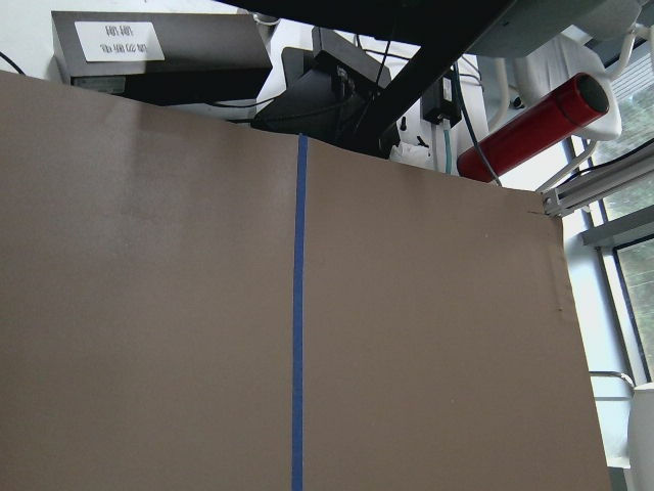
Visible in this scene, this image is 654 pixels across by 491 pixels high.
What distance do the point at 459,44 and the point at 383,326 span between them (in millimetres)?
297

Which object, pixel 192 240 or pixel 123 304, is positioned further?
pixel 192 240

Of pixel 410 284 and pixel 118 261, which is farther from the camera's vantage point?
pixel 410 284

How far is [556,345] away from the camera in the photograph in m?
0.589

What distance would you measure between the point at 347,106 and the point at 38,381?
47.3cm

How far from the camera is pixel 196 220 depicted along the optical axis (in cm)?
43.8

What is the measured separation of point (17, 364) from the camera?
344 millimetres

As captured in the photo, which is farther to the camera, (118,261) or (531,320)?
(531,320)

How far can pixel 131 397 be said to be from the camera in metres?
0.370

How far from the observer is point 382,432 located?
453 mm

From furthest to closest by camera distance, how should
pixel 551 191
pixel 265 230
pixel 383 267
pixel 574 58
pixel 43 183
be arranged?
1. pixel 574 58
2. pixel 551 191
3. pixel 383 267
4. pixel 265 230
5. pixel 43 183

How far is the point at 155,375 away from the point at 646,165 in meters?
0.565

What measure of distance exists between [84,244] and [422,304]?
339 millimetres

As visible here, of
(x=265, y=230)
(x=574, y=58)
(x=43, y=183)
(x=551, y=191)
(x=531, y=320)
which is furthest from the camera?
(x=574, y=58)

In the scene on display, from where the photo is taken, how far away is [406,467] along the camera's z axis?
45.2 cm

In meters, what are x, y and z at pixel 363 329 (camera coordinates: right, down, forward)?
(0.036, 0.087, 0.478)

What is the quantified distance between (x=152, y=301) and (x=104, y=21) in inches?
12.31

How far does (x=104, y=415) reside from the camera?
35.8cm

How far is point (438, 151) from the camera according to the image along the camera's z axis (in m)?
0.752

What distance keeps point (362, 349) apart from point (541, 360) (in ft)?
0.813

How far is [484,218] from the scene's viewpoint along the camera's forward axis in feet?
1.984

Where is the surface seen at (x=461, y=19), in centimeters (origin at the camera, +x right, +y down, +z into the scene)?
(13.0, -21.7, 45.6)

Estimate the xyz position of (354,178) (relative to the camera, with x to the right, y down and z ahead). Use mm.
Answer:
(30, -74, 533)
